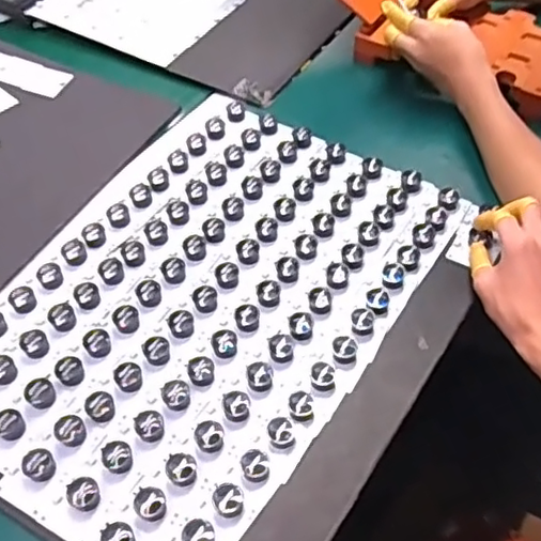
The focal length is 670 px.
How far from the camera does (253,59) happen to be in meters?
0.864

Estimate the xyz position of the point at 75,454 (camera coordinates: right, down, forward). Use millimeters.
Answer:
(-150, 143, 513)

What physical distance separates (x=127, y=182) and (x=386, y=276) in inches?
11.08

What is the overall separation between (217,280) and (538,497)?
709mm

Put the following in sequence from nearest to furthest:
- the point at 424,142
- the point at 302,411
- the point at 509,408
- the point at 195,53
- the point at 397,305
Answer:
the point at 302,411, the point at 397,305, the point at 424,142, the point at 195,53, the point at 509,408

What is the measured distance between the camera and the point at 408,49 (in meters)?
0.745

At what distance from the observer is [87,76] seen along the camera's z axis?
2.721 feet

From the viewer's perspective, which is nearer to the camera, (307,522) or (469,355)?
(307,522)

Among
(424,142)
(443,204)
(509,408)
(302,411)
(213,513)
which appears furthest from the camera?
(509,408)

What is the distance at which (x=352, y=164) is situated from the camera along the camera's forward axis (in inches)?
28.70

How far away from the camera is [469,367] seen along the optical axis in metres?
1.105

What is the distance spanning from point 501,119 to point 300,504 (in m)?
0.460

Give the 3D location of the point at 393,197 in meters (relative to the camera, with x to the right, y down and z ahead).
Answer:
(0.125, -0.073, 0.674)

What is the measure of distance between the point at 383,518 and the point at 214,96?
0.621m

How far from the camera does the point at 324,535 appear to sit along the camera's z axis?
1.565ft

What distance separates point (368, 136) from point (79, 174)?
13.25 inches

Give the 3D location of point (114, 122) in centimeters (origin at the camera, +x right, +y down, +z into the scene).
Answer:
(-17.7, -16.8, 78.8)

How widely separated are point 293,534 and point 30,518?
0.193m

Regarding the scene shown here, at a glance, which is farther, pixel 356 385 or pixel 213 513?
pixel 356 385

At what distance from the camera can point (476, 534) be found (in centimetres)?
94.3

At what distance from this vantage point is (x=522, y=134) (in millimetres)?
696

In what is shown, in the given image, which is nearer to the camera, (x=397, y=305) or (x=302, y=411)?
(x=302, y=411)

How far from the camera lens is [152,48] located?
2.797 feet
